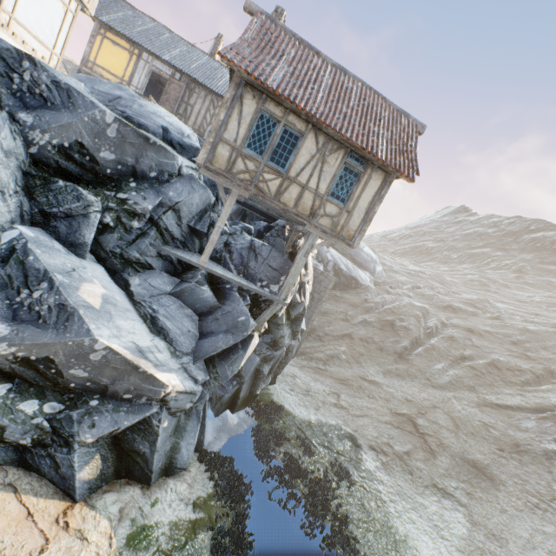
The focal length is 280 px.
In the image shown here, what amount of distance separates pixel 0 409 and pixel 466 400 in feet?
86.8

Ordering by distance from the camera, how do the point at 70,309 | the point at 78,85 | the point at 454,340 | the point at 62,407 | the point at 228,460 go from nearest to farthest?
the point at 70,309, the point at 62,407, the point at 78,85, the point at 228,460, the point at 454,340

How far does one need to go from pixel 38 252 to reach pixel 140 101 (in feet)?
24.6

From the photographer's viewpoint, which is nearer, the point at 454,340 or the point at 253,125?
the point at 253,125

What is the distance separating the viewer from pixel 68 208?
7.19 metres

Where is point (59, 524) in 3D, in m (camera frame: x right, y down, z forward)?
(-4.68, 5.28, 5.96)

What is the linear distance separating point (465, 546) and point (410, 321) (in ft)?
70.8

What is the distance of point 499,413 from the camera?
20.1 metres

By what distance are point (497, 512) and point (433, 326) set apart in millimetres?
19687

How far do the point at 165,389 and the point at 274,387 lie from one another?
462 inches

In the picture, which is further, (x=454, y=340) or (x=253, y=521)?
(x=454, y=340)

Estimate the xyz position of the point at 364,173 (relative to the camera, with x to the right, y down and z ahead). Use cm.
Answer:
(309, -375, 995)

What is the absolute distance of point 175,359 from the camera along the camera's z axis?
8961mm

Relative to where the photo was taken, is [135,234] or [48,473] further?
[135,234]

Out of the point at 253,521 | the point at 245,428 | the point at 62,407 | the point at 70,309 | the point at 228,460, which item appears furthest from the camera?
the point at 245,428

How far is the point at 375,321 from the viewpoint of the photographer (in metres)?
30.6

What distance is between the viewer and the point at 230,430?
1314cm

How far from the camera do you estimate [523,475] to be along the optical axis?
1550 centimetres

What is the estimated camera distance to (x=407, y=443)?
1619cm

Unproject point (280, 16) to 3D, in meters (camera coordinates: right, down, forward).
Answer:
(0.10, -11.65, 12.37)

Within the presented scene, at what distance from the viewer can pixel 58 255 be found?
6582 mm

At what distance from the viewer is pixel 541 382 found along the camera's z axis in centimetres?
2456

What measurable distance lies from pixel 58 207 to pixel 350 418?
17.9m
